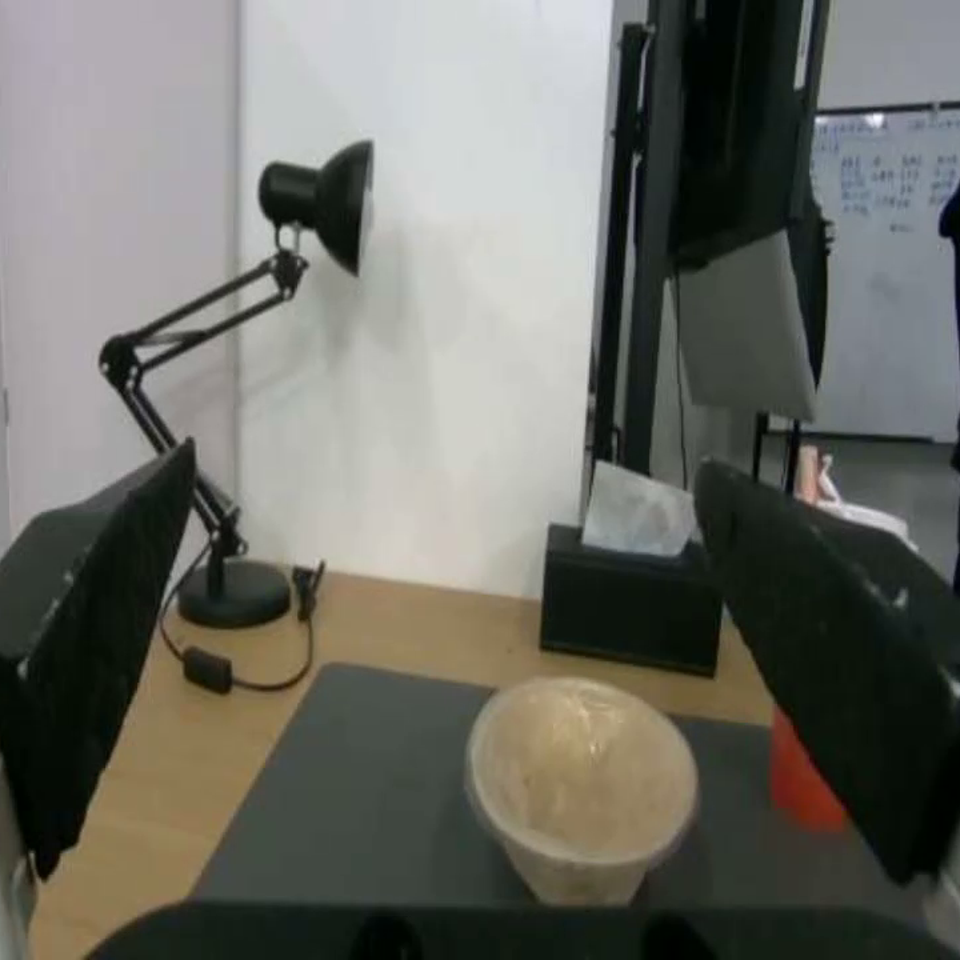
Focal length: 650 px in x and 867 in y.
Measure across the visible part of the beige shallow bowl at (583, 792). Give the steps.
Actual size ≈ 15.5 cm
Opposite edges: (483, 707), (662, 859)
Apparent size = √((662 − 483)² + (859 − 707)²) = 235 px
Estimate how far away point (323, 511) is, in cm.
100.7
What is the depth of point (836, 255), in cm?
249.5
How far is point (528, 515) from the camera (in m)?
0.93
